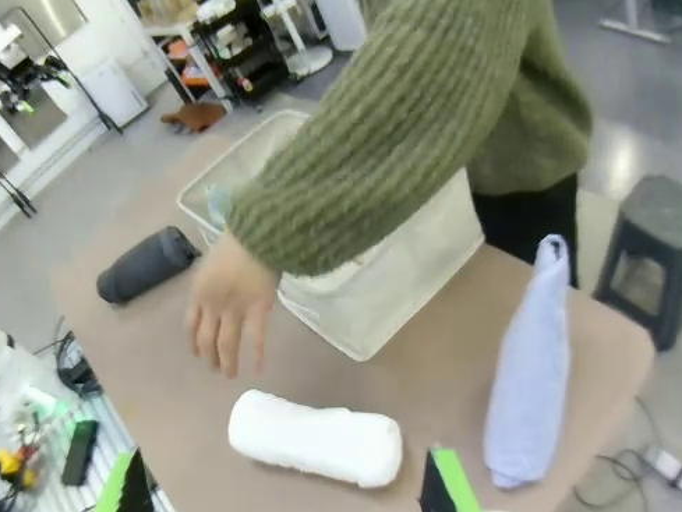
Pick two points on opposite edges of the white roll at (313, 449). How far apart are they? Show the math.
True span: about 7.6 cm
Opposite edges: (309, 472), (321, 409)
Span in the image = sqrt((321 - 309)^2 + (472 - 409)^2) = 64 px
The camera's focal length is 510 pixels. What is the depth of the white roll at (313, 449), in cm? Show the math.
Depth = focal length * true span / span in the image = 510 * 7.6 / 64 = 60.6 cm
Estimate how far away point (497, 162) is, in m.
0.69
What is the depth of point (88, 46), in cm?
379.0
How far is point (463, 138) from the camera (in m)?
0.36
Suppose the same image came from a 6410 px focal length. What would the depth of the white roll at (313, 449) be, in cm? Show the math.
Depth = focal length * true span / span in the image = 6410 * 7.6 / 64 = 761.2 cm
